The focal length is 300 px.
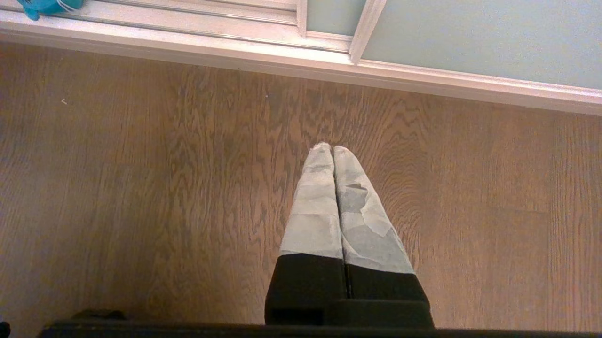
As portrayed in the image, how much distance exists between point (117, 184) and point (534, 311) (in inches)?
36.53

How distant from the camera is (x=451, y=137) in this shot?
2.206ft

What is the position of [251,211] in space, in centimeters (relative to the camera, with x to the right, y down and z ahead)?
(-10.5, 8.6, 62.6)

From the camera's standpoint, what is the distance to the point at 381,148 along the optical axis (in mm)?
661

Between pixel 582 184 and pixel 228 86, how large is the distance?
2.707 ft

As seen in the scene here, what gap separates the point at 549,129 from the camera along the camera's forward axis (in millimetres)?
687

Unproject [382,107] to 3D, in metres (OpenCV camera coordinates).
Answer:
(0.178, -0.138, 0.668)

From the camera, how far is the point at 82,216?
1.999 feet

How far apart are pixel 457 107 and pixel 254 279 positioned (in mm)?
585

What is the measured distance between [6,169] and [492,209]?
1.030m

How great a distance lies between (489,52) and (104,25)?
2.318 feet

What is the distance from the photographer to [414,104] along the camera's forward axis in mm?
675

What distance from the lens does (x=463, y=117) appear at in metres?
0.678

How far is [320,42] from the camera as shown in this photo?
1.947ft

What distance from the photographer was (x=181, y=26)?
579mm

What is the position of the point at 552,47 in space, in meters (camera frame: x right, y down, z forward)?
(0.397, -0.195, 0.472)

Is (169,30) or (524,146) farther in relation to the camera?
(524,146)

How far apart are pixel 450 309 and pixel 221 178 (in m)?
0.558

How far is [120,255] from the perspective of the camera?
0.607 meters
